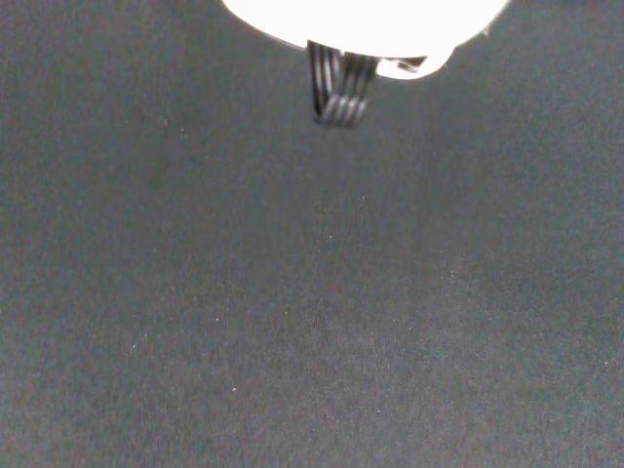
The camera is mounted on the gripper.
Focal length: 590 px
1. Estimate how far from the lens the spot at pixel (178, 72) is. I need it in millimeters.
About 249 mm.
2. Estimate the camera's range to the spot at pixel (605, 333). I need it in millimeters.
About 238 mm.
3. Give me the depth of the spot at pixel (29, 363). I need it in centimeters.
About 24.7 cm.
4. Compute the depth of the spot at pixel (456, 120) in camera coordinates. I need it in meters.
About 0.243 m.
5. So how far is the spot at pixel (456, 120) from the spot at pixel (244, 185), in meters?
About 0.091 m.
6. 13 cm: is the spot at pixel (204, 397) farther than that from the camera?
Yep.
